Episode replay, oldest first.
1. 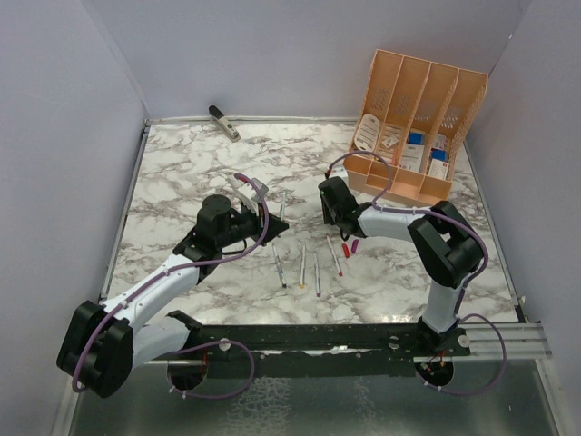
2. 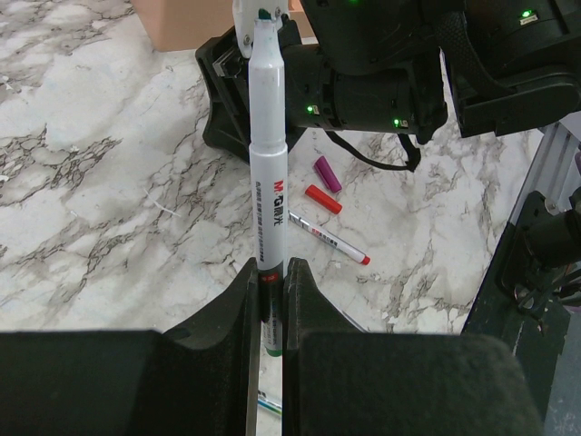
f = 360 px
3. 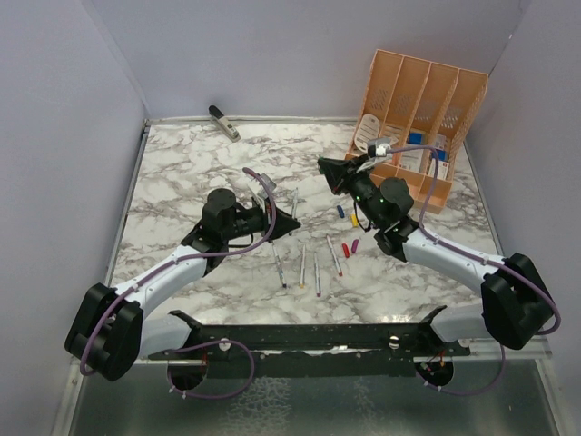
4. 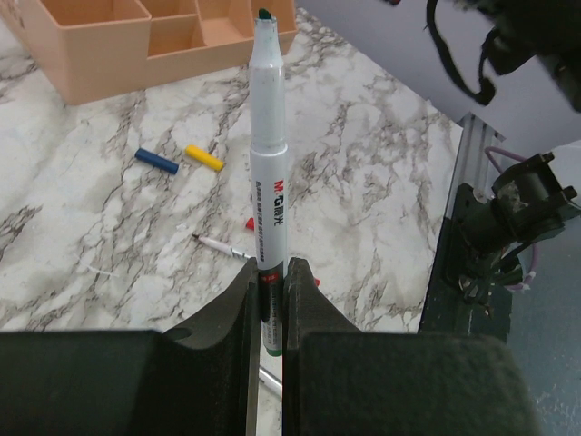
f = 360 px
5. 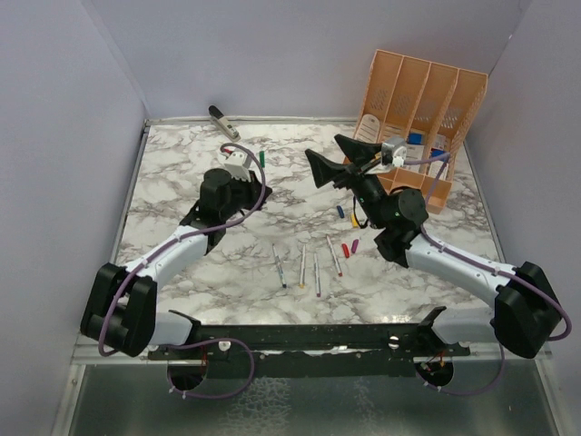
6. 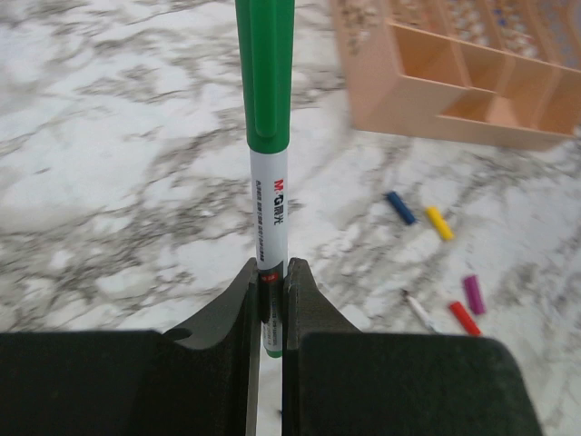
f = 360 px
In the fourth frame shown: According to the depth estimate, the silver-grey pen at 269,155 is 3.5 inches from the camera.
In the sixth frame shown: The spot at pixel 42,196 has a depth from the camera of 10.4 inches.
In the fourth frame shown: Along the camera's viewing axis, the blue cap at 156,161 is 13.9 inches out.
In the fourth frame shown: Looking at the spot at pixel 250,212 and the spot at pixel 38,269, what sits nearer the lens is the spot at pixel 38,269.
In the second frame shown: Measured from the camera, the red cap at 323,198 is 14.4 inches away.
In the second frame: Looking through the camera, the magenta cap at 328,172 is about 15.0 inches away.
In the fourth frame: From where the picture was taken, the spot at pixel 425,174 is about 21.5 inches away.
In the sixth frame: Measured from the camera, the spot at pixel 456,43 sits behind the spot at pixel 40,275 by 4.8 inches.
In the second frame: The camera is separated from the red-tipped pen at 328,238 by 13.9 inches.
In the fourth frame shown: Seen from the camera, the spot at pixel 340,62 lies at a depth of 23.6 inches.
